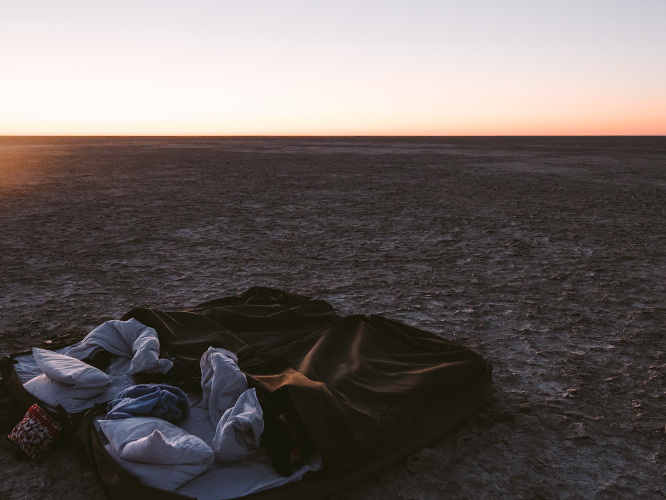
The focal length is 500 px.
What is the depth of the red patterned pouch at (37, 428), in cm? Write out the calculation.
Edges: (48, 415), (20, 448)
True span ≈ 23.4 cm
Span in the image = √((48 - 20)² + (448 - 415)²) = 43 px
Distance = focal length · true span / span in the image = 500 · 23.4 / 43 = 272.1 cm
